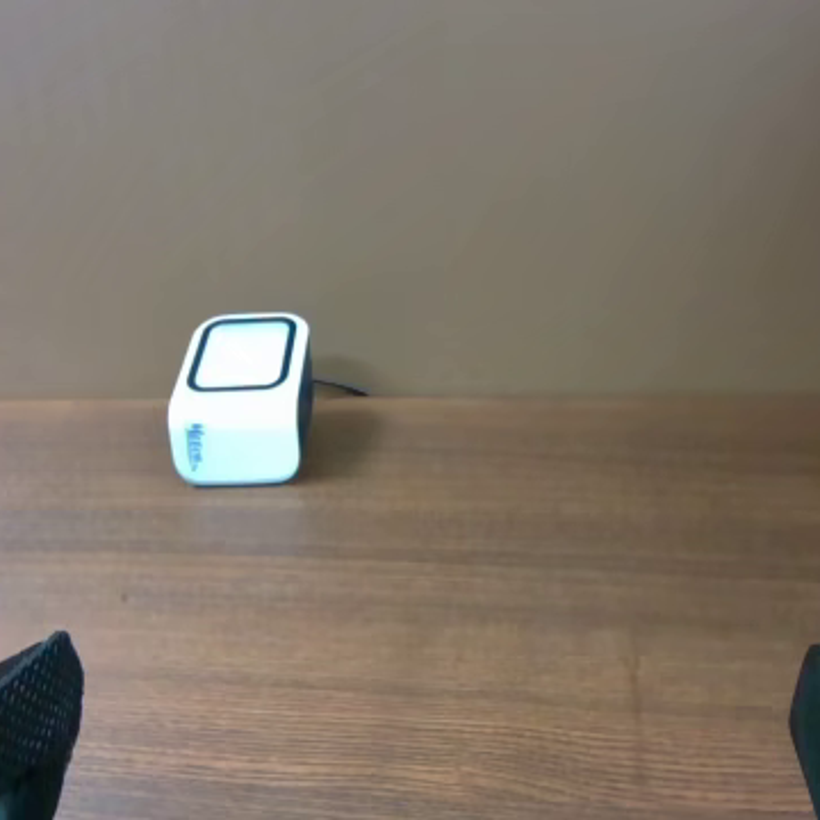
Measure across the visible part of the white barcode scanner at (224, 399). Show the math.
True span ≈ 9.6 cm
Endpoints: (171, 399), (310, 399)
Span in pixels = 310 − 171 = 139 px
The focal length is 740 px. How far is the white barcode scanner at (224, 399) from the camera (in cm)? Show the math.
Distance from the camera = focal length × true span / span in pixels = 740 × 9.6 / 139 = 51.1 cm
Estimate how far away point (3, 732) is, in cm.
7.8
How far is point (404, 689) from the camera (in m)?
0.345
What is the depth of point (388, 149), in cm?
56.5
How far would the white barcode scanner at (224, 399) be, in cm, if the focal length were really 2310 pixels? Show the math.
Distance from the camera = focal length × true span / span in pixels = 2310 × 9.6 / 139 = 159.5 cm
